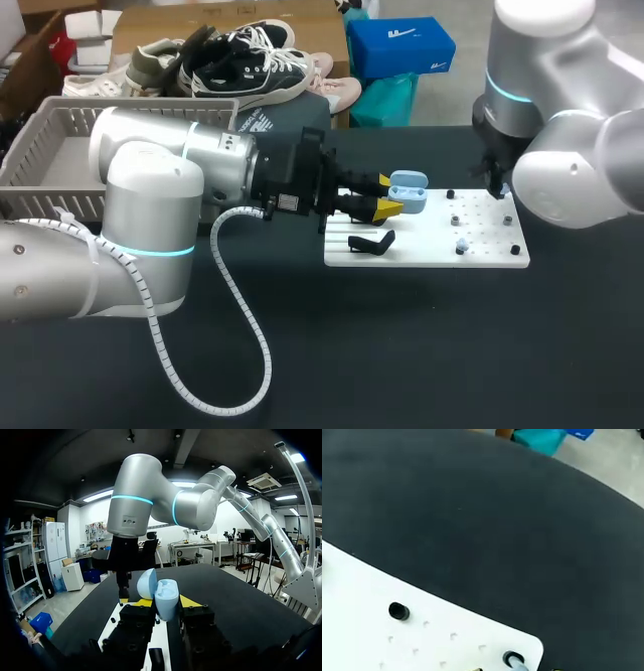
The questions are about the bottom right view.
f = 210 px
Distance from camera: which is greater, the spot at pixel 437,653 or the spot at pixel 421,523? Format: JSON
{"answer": "spot at pixel 421,523"}
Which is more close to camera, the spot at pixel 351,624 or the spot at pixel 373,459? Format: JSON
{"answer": "spot at pixel 351,624"}
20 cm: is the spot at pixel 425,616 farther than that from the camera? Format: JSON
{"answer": false}
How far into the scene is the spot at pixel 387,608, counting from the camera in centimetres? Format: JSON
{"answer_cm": 13.0}
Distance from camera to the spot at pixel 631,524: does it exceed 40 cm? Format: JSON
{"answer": false}
